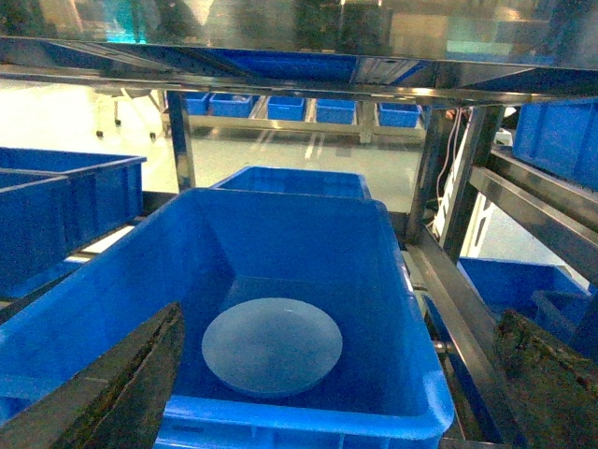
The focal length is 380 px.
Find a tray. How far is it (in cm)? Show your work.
Pixel: (271, 347)
Opposite edges: (202, 347), (342, 347)
Size in the image = 342 - 202 = 140 px
Physical size ≈ 18.6 cm
Depth = focal length · physical size / size in the image = 380 · 18.6 / 140 = 50.5 cm
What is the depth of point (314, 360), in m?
0.49
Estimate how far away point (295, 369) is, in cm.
48.2
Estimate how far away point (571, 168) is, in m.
0.69
